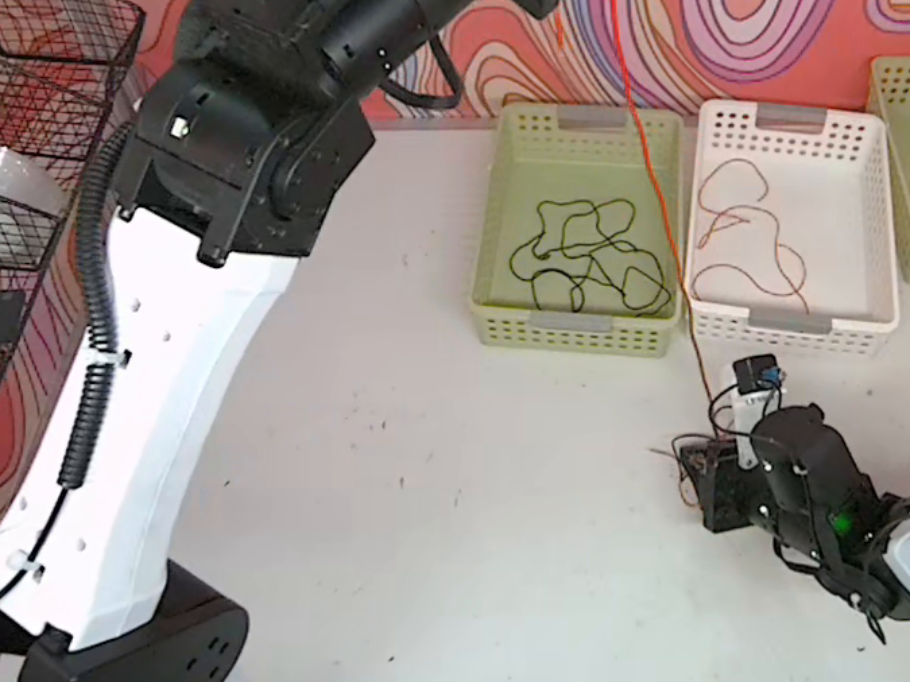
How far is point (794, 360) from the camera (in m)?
1.011
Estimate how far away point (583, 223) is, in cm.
113.1
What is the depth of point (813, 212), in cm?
114.8
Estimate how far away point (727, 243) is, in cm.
111.3
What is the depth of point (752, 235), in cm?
112.3
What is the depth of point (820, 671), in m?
0.824
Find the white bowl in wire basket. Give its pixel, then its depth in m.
(11, 182), 0.745 m
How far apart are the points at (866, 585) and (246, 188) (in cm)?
52.4
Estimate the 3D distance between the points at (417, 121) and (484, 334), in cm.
36.8
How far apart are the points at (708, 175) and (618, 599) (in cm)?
51.9
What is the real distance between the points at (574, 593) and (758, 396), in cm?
23.9
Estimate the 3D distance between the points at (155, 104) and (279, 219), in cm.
6.8
